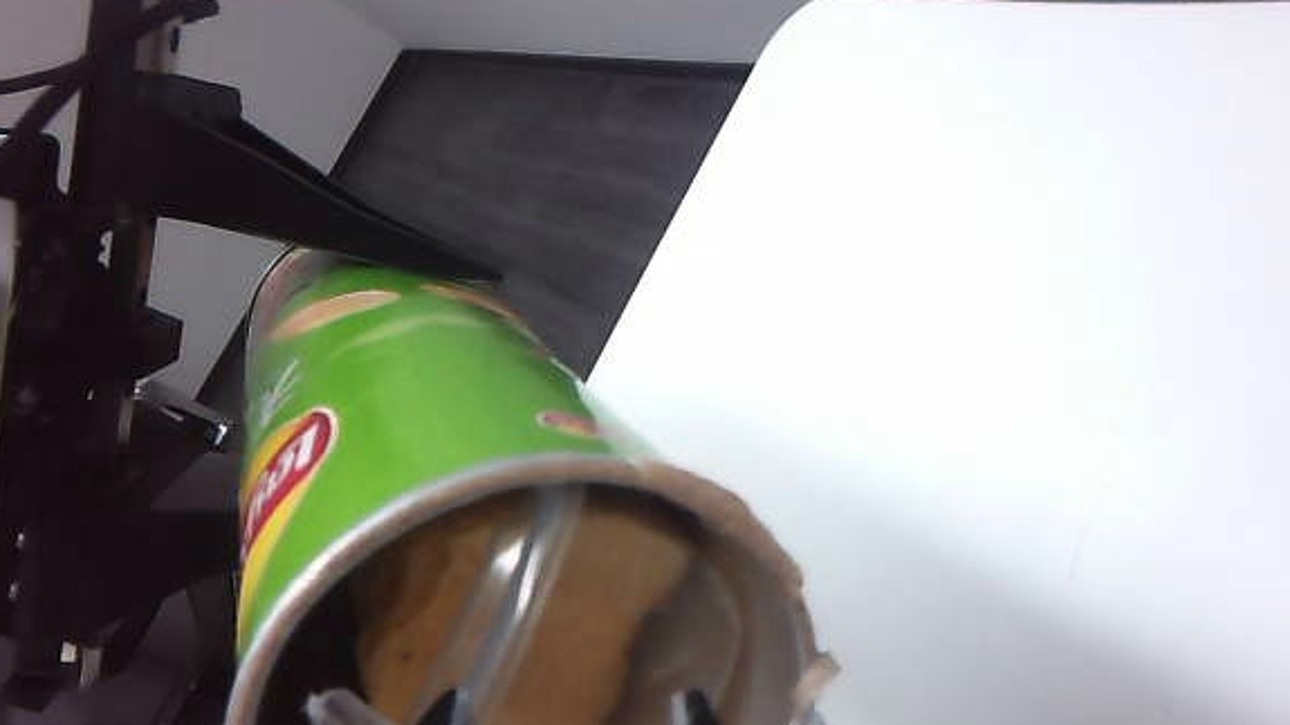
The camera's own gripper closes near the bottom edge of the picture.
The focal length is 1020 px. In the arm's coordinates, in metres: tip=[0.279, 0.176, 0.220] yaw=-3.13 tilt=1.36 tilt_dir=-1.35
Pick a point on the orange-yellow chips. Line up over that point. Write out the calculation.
Orange-yellow chips: at (566, 649)
Going straight down, the gripper lands: below the image
Error right in the image ≈ -0.021 m
Error up in the image ≈ 0.016 m
Image right, in the arm's axes = (cos(yaw), sin(yaw)) = (cos(-3.13), sin(-3.13)) = (-1.000, -0.012)
Image up, in the arm's axes = (-sin(yaw), cos(yaw)) = (0.012, -1.000)
Move = error right * image right + error up * image up = -0.021 * (-1.000, -0.012) + 0.016 * (0.012, -1.000) = (0.021, -0.016) m
New position = tip + move = (0.279, 0.176) + (0.021, -0.016) = (0.300, 0.160) m
Distance to move = sqrt(0.021^2 + (-0.016)^2) = 0.026 m
Already lined up (within 0.02 m)? 0.026 >= 0.02, so no
